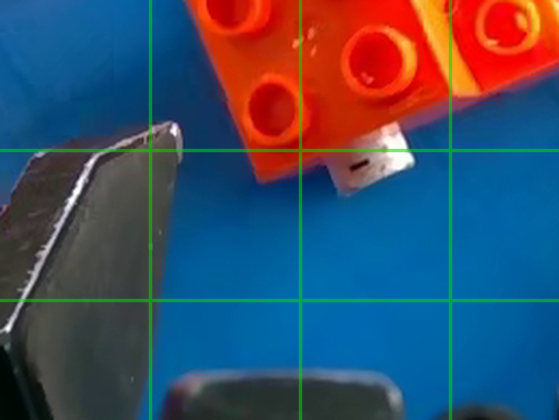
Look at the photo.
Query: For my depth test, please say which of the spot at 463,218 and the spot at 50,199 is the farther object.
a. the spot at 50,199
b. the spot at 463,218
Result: b. the spot at 463,218
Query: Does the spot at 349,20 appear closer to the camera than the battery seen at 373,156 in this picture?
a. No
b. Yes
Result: b. Yes
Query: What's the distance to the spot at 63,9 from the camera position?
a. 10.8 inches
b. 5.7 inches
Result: b. 5.7 inches
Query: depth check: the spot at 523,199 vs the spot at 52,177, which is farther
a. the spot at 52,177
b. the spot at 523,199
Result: b. the spot at 523,199
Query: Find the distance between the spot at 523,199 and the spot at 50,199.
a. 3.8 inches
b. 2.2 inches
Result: a. 3.8 inches
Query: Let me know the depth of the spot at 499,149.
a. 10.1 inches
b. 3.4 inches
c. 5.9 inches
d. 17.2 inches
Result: c. 5.9 inches
